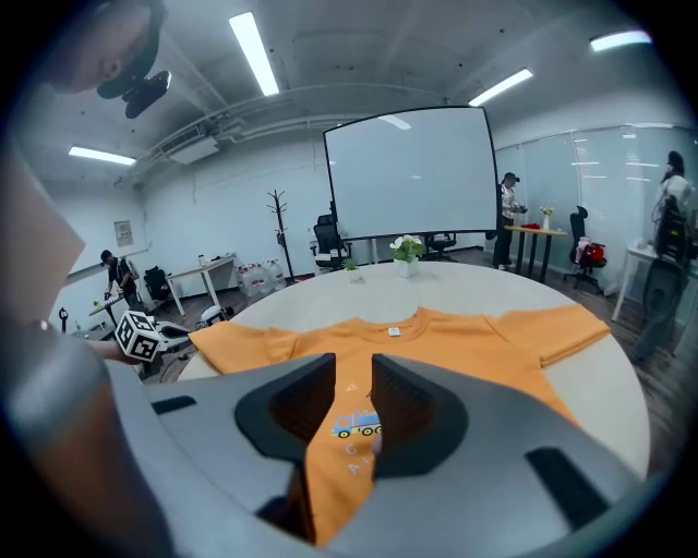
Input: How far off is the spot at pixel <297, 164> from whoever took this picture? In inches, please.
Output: 103.2in
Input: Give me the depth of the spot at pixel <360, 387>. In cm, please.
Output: 18.9cm
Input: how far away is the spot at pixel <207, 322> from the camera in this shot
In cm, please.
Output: 162.9cm
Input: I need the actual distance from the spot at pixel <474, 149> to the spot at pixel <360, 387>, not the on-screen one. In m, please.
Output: 1.379m
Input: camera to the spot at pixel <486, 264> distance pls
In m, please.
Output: 2.626m
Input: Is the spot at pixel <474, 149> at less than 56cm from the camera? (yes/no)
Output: no
